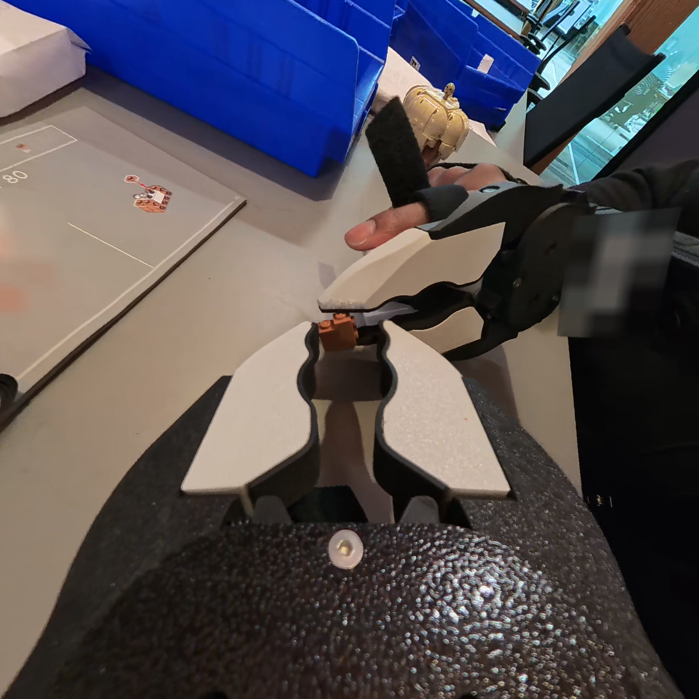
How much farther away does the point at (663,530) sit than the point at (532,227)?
35 mm
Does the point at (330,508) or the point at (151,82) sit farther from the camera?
the point at (151,82)
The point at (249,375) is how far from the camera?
93 mm
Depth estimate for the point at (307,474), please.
73 mm
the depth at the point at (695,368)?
120 mm
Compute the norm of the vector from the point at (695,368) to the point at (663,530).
124 mm
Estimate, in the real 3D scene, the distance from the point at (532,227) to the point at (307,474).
149 mm
